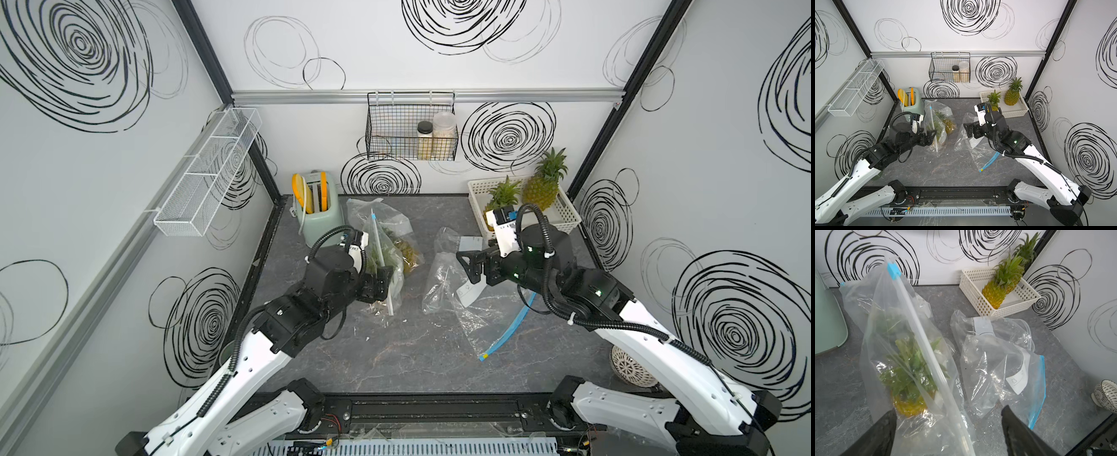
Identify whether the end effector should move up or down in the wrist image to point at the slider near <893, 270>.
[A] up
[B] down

[A]

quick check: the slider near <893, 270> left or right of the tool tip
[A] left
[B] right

[A]

